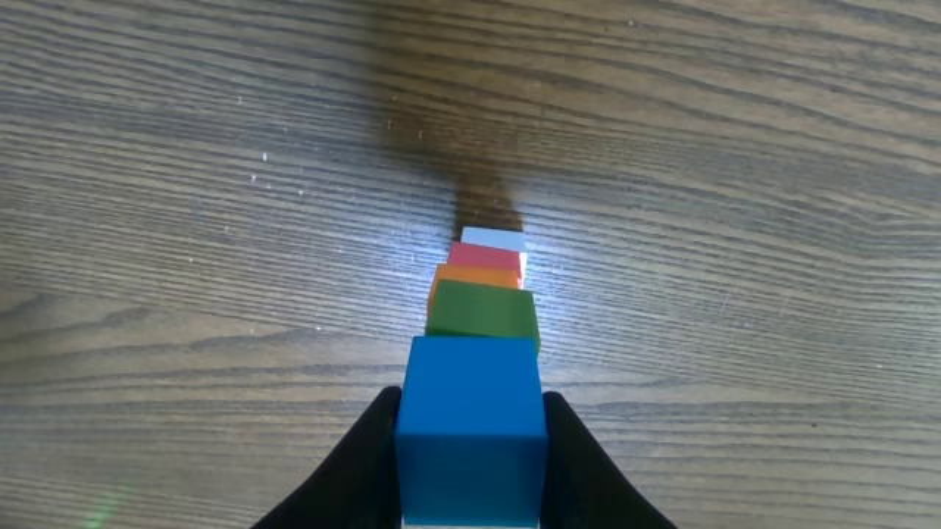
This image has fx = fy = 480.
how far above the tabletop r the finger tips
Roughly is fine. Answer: 12 centimetres
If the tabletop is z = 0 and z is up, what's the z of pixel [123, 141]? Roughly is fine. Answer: 0 centimetres
